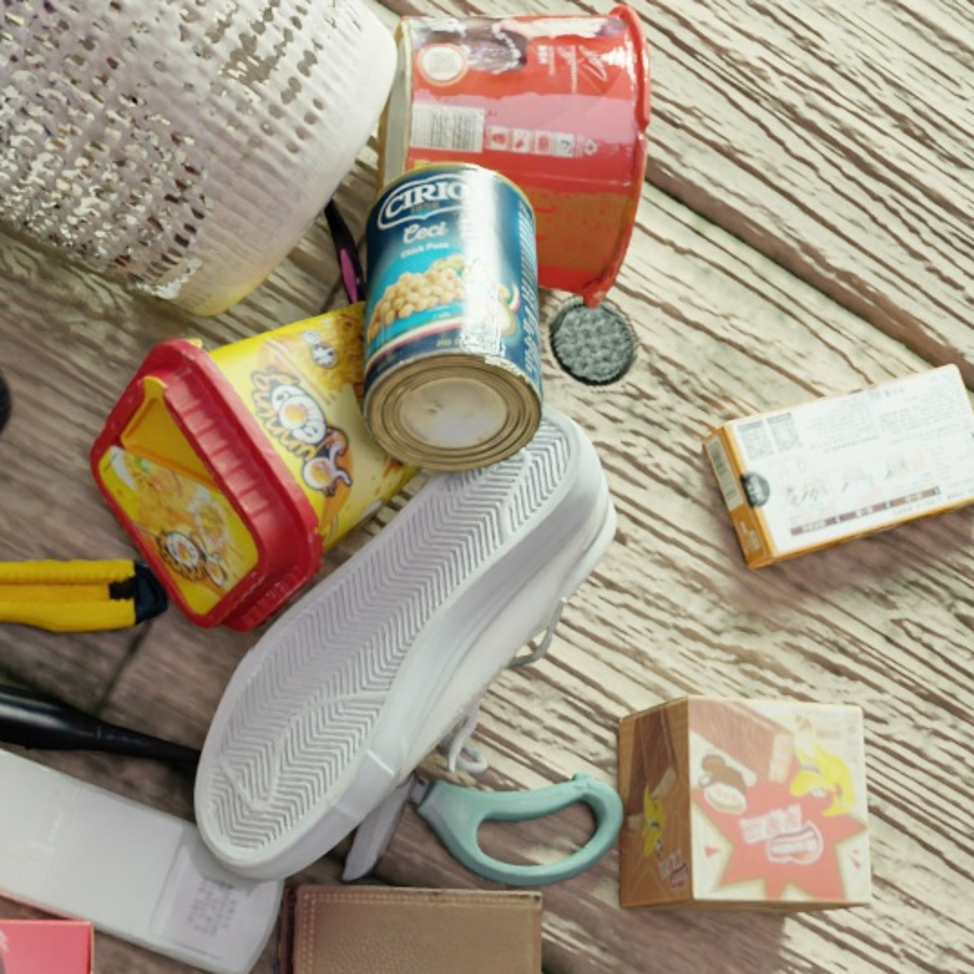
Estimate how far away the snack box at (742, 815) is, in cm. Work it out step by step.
Edges: (616, 787), (867, 787)
Actual span ≈ 11.8 cm
Apparent span = 867 - 616 = 251 px
Focal length ≈ 1660 px
Distance from the camera = focal length · actual span / apparent span = 1660 · 11.8 / 251 = 78.0 cm
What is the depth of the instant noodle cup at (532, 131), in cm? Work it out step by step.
Edges: (590, 15), (590, 306)
Actual span ≈ 13.8 cm
Apparent span = 306 - 15 = 291 px
Distance from the camera = focal length · actual span / apparent span = 1660 · 13.8 / 291 = 78.7 cm
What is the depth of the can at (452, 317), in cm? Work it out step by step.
Edges: (452, 162), (452, 472)
Actual span ≈ 13.1 cm
Apparent span = 472 - 162 = 310 px
Distance from the camera = focal length · actual span / apparent span = 1660 · 13.1 / 310 = 70.1 cm
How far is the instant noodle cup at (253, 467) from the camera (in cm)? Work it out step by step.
Edges: (146, 561), (417, 469)
Actual span ≈ 12.7 cm
Apparent span = √((417 - 146)² + (561 - 469)²) = 286 px
Distance from the camera = focal length · actual span / apparent span = 1660 · 12.7 / 286 = 73.7 cm
